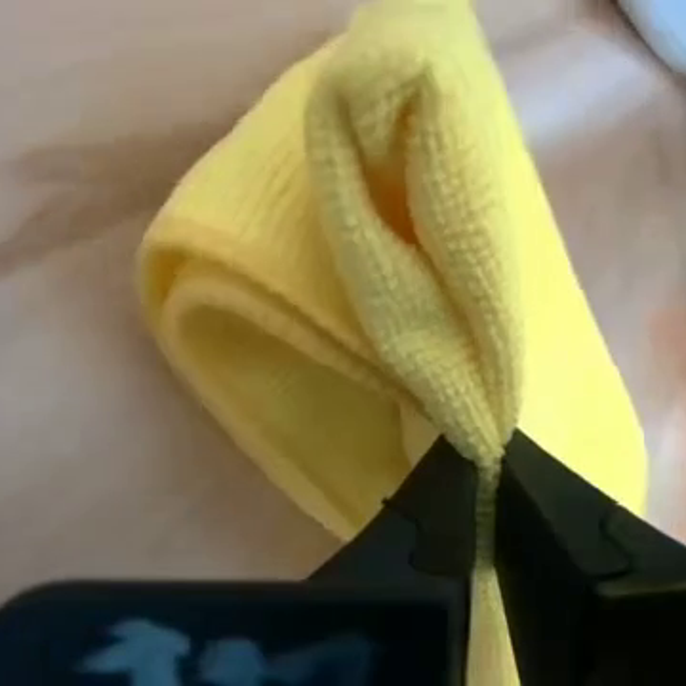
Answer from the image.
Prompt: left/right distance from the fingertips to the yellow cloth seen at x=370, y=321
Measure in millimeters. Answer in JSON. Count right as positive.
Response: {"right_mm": -18}

